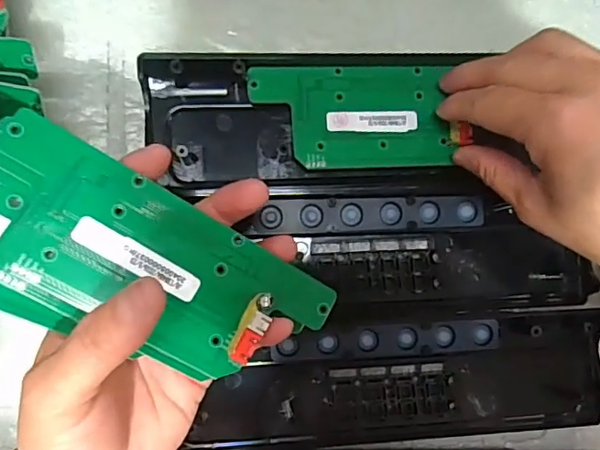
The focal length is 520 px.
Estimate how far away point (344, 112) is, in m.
0.28
